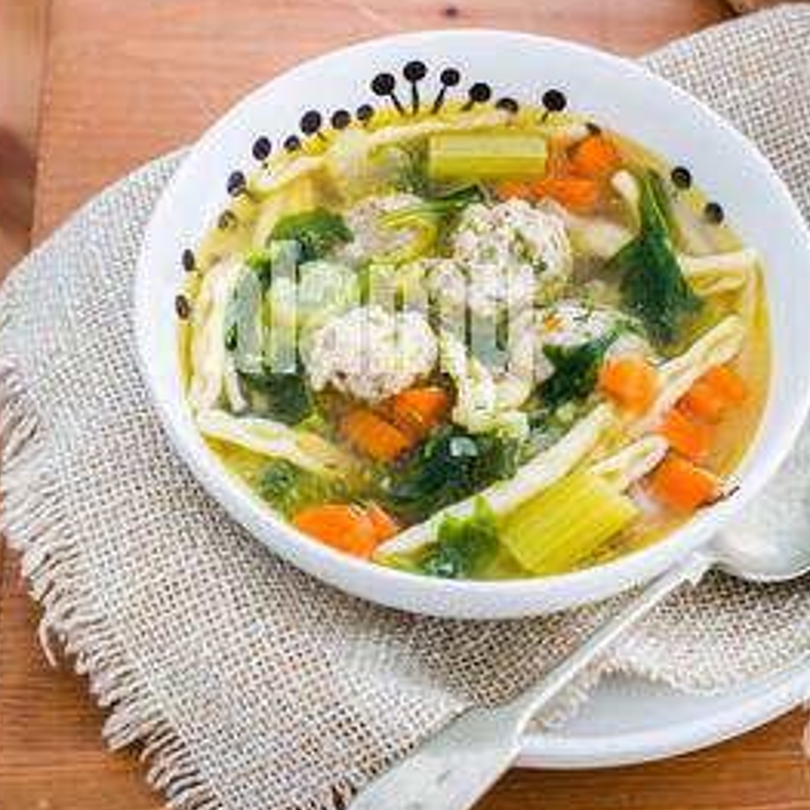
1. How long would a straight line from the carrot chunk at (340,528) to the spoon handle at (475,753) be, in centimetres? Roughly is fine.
7
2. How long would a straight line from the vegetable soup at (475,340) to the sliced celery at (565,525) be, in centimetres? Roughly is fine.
6
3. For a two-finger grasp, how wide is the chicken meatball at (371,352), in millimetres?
34
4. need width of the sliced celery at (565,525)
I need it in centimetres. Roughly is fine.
2
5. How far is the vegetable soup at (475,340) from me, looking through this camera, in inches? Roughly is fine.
31
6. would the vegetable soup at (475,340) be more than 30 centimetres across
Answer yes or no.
No.
